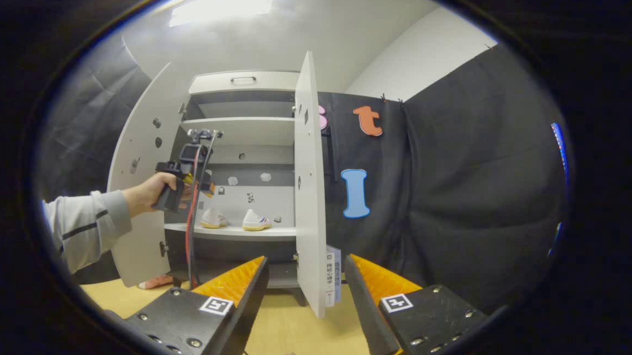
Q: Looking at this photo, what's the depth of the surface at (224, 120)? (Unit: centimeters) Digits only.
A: 57.5
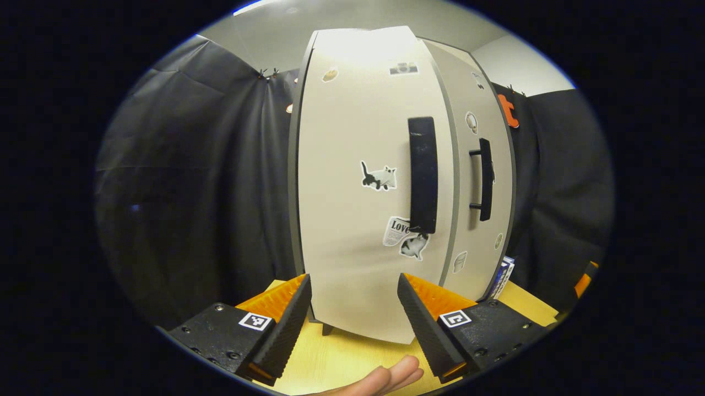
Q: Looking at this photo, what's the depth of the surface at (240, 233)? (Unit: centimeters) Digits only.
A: 67.0
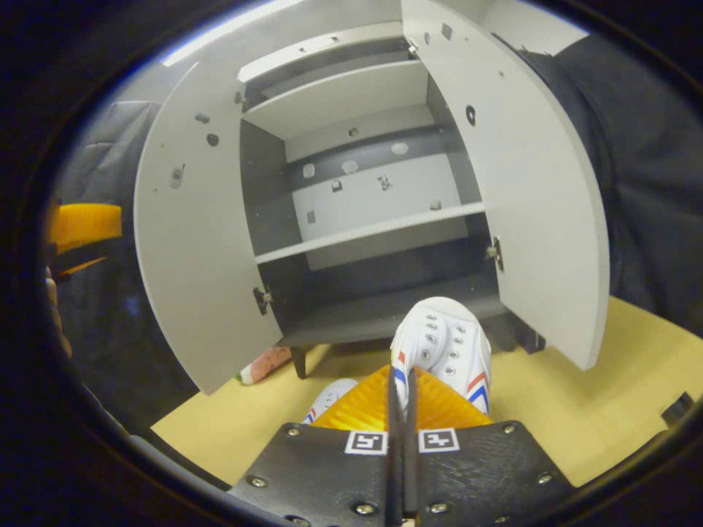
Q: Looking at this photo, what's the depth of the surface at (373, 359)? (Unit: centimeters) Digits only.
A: 50.4
